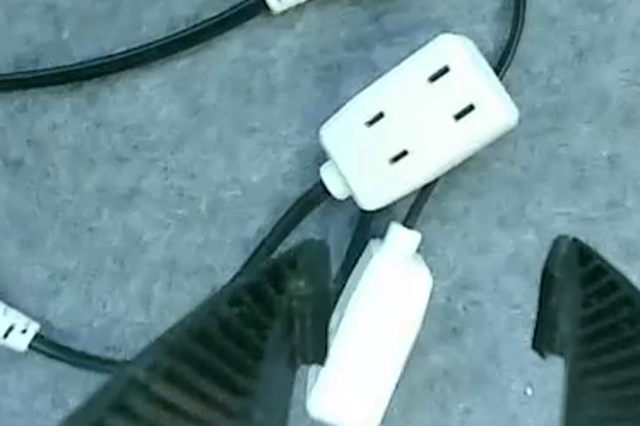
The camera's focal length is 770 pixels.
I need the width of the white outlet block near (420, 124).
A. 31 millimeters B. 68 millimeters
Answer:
A
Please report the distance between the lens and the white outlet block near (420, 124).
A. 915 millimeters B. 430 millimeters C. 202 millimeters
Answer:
C
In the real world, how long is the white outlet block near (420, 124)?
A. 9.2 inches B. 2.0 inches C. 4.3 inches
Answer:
B
